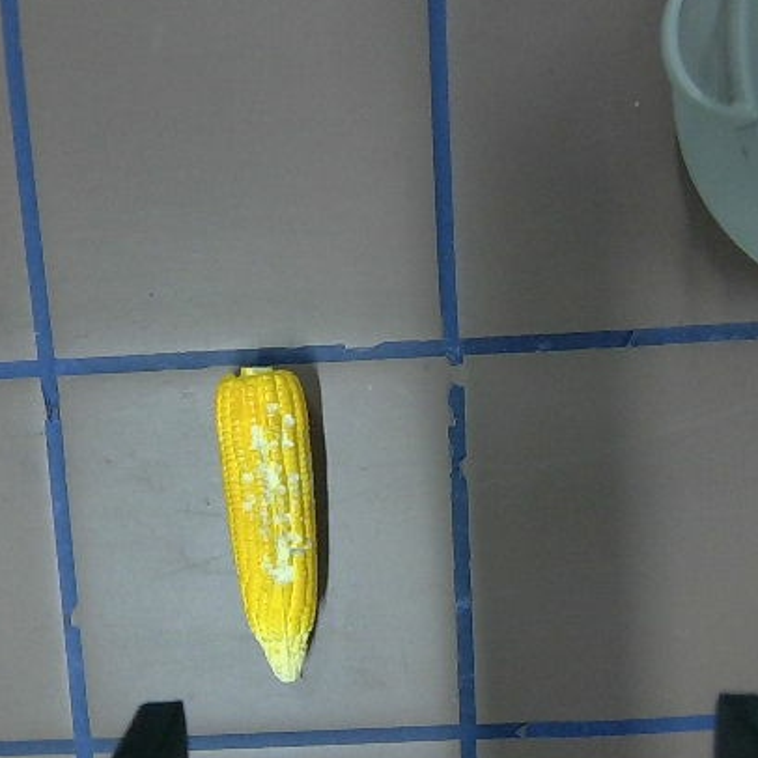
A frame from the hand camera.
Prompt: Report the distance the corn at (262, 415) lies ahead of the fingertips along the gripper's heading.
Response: Approximately 0.303 metres.

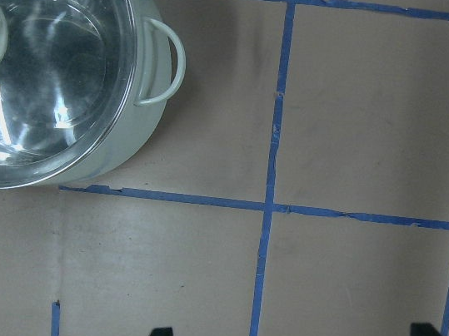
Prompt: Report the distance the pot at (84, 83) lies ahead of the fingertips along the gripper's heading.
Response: Approximately 0.253 metres.

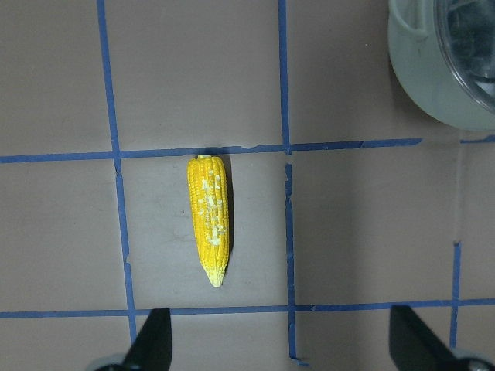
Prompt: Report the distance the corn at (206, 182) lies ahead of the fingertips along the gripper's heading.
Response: Approximately 0.299 metres.

